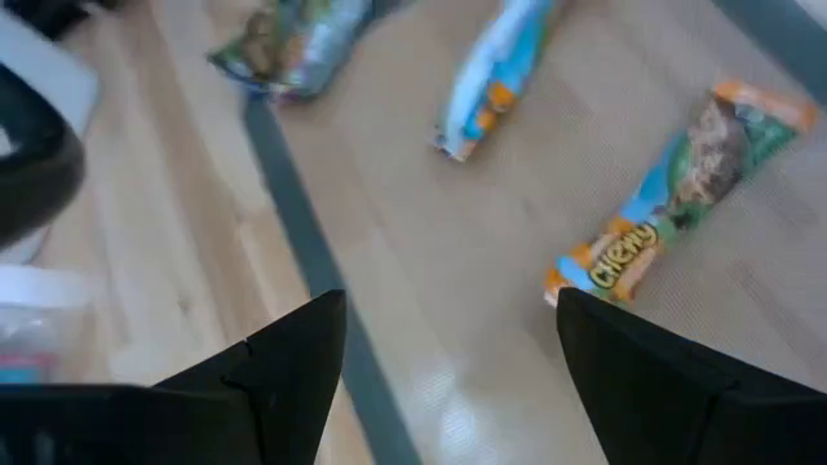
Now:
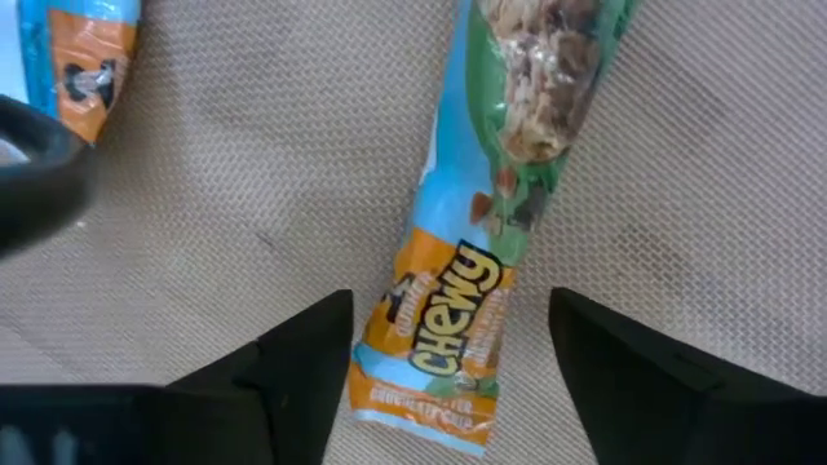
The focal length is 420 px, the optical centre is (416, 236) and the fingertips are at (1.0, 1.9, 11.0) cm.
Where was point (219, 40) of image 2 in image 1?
[547, 113]
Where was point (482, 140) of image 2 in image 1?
[669, 184]
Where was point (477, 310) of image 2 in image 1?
[637, 255]
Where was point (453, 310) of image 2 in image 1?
[625, 250]
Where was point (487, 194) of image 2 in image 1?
[664, 206]
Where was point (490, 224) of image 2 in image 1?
[660, 217]
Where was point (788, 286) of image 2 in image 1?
out of view
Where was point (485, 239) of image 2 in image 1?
[655, 222]
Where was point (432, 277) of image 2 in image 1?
[619, 233]
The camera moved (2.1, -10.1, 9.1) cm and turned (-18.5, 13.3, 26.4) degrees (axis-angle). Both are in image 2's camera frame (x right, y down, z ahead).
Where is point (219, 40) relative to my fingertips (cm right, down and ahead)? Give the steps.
In image 1: (547, 113)
Lens distortion: small
With the camera's turn undone = (547, 113) rotated by (18.5, -13.3, -26.4) degrees = (351, -78)
Shift in x = 351 − 219 = 132 px
Pixels from centre = 351 − 416 = -65 px
Depth = (focal length × move right − pixels from centre × move ahead) / shift = (420 × 2.1 − (-65) × 9.1) / 132 = (882 − (-591.5)) / 132 = 1473.5 / 132 = 11.2 cm
Right of the camera ≈ -5.3 cm
Down from the camera ≈ -5.3 cm
From the fingertips = (right, down, depth) − fingertips = (-5.3, -5.3, 11.2) − (1.0, 1.9, 11.0) = (-6.3, -7.2, 0.2) cm
Would closing now pinch that exact spot? no
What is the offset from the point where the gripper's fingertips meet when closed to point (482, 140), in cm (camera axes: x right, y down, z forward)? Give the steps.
In image 1: (669, 184)
Lens distortion: small
With the camera's turn undone = (669, 184) rotated by (18.5, -13.3, -26.4) degrees = (496, -41)
Shift in y = -41 − 140 = -181 px
Pixels from centre = -41 − 236 = -277 px
Depth = (focal length × move down − pixels from centre × move ahead) / shift = (420 × (-10.1) − (-277) × 9.1) / (-181) = (-4242 − (-2520.7)) / (-181) = -1721.3 / (-181) = 9.5 cm
Right of the camera = (x − centre x) × depth / focal length = (482 − 416) × 9.5 / 420 = 1.5 cm
Down from the camera = (y − centre y) × depth / focal length = (140 − 236) × 9.5 / 420 = -2.2 cm
From the fingertips = (right, down, depth) − fingertips = (1.5, -2.2, 9.5) − (1.0, 1.9, 11.0) = (0.5, -4.1, -1.5) cm
Would closing now pinch that exact spot? no
